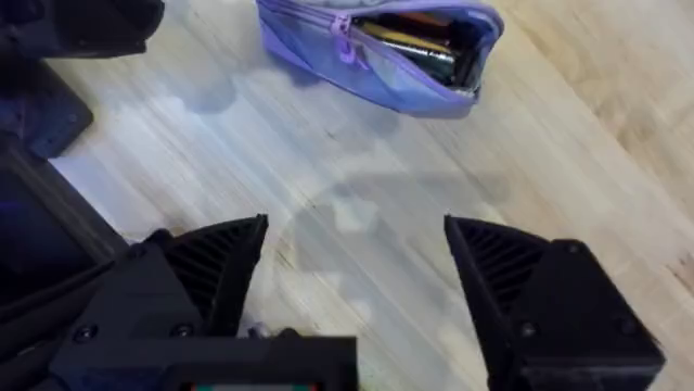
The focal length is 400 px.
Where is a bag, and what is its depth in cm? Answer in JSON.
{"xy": [315, 34], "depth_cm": 32.4}
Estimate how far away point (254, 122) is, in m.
0.41
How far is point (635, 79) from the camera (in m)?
0.40
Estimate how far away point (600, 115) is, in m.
0.40
